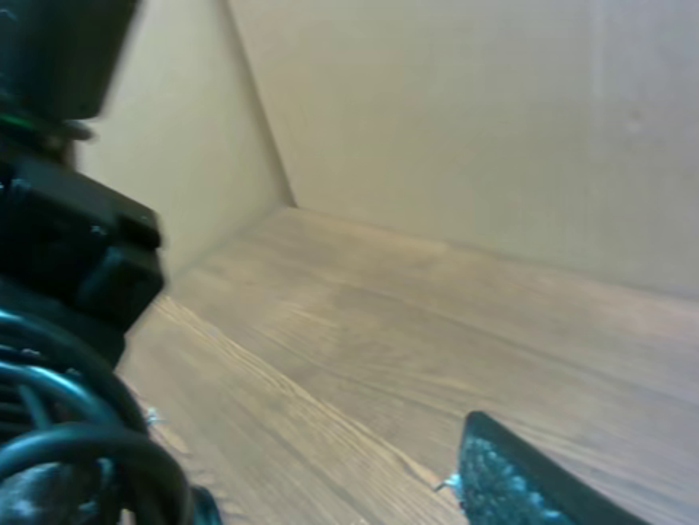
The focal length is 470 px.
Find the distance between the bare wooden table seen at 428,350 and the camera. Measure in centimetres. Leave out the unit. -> 66
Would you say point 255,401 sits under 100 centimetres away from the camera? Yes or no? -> yes
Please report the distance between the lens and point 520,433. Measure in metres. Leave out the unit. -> 0.52
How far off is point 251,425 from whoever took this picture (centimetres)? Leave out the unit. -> 62
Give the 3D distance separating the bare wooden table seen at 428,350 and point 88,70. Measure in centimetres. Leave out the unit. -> 57
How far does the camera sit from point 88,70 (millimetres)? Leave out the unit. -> 158
